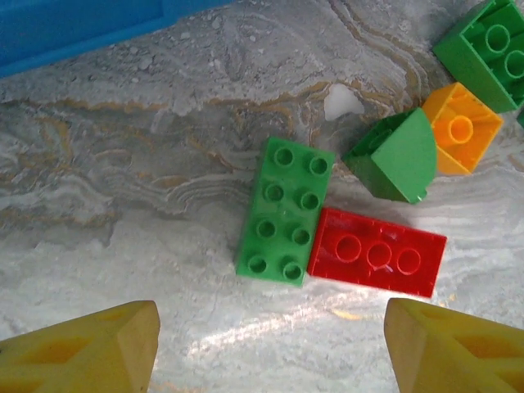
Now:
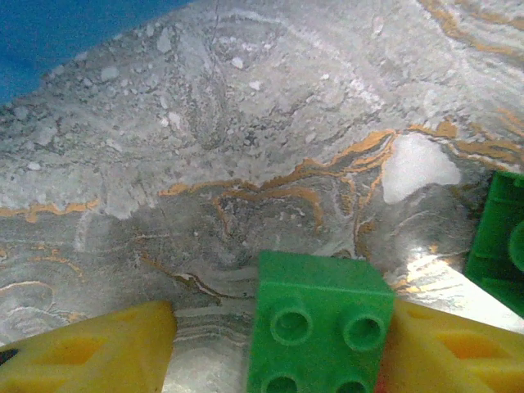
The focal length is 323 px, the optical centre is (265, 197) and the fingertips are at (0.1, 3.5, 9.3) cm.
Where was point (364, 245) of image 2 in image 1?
[315, 143]
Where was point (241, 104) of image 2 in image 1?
[253, 59]
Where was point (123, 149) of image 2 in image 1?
[187, 76]
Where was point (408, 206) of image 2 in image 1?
[338, 123]
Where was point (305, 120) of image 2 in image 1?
[285, 71]
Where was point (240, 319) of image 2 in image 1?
[243, 183]
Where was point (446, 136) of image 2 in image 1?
[356, 87]
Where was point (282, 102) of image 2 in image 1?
[273, 61]
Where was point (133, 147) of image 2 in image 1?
[193, 75]
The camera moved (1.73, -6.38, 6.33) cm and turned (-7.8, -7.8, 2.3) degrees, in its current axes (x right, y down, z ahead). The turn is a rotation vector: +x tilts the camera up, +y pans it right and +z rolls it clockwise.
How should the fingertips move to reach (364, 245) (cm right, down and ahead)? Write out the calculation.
In image 1: (315, 143)
Lens distortion: small
With the camera's turn undone = (315, 143) rotated by (7.8, 7.8, -2.3) degrees = (361, 91)
Disparity in y = 91 − 245 = -154 px
Pixels from centre = 91 − 197 = -106 px
Depth = (focal length × move down − pixels from centre × move ahead) ÷ disparity = (323 × (-6.38) − (-106) × 6.33) ÷ (-154) = (-2060.74 − (-670.98)) ÷ (-154) = -1389.76 ÷ (-154) = 9.0 cm
Right of the camera = (x − centre x) × depth ÷ focal length = (364 − 265) × 9.0 ÷ 323 = 2.8 cm
Down from the camera = (y − centre y) × depth ÷ focal length = (245 − 197) × 9.0 ÷ 323 = 1.3 cm
Offset = (right, down, depth) − fingertips = (2.8, 1.3, 9.0) − (0.1, 3.5, 9.3) = (2.7, -2.2, -0.3) cm
Between the fingers? no
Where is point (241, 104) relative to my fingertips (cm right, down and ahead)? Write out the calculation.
In image 1: (253, 59)
Lens distortion: small
With the camera's turn undone = (253, 59) rotated by (7.8, 7.8, -2.3) degrees = (291, 3)
Disparity in y = 3 − 104 = -101 px
Pixels from centre = 3 − 197 = -194 px
Depth = (focal length × move down − pixels from centre × move ahead) ÷ disparity = (323 × (-6.38) − (-194) × 6.33) ÷ (-101) = (-2060.74 − (-1228.02)) ÷ (-101) = -832.72 ÷ (-101) = 8.2 cm
Right of the camera = (x − centre x) × depth ÷ focal length = (241 − 265) × 8.2 ÷ 323 = -0.6 cm
Down from the camera = (y − centre y) × depth ÷ focal length = (104 − 197) × 8.2 ÷ 323 = -2.4 cm
Offset = (right, down, depth) − fingertips = (-0.6, -2.4, 8.2) − (0.1, 3.5, 9.3) = (-0.7, -5.9, -1.1) cm
Between the fingers? no
